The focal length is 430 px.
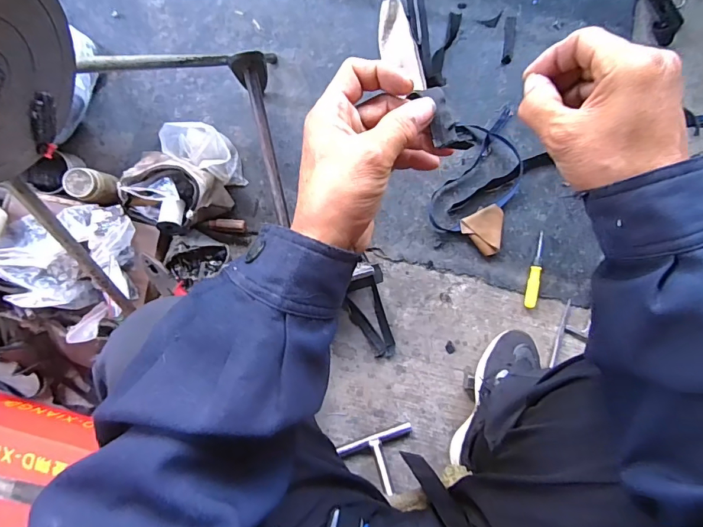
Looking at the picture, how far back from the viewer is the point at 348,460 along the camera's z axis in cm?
73.9

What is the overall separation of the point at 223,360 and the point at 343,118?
0.17 meters

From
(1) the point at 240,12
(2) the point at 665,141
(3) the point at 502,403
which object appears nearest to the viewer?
(2) the point at 665,141

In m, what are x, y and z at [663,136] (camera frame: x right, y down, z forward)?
(0.181, -0.074, 0.252)

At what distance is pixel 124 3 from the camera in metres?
0.73

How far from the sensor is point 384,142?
0.888 ft

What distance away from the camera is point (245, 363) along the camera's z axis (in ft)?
0.86

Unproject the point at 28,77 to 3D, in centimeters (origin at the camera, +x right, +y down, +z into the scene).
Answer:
(-25.9, -15.0, 35.0)

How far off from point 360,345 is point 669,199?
0.56 metres

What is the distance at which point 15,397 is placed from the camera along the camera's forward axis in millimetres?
703

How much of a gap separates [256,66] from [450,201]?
0.38 metres

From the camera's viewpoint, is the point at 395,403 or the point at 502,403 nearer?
the point at 502,403

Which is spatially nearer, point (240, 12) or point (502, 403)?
point (502, 403)

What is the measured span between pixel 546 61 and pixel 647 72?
0.07m

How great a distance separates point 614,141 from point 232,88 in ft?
2.12

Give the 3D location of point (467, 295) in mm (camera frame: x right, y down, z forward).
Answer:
(204, 55, 760)

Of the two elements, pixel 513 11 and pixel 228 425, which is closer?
pixel 228 425

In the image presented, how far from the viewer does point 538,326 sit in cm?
74.6

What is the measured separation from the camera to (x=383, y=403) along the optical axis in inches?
29.19

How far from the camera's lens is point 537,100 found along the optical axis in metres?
0.28

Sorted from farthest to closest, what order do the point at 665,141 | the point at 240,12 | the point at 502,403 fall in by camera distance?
1. the point at 240,12
2. the point at 502,403
3. the point at 665,141

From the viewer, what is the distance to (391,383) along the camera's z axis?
0.75 meters

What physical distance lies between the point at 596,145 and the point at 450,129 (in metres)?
0.09
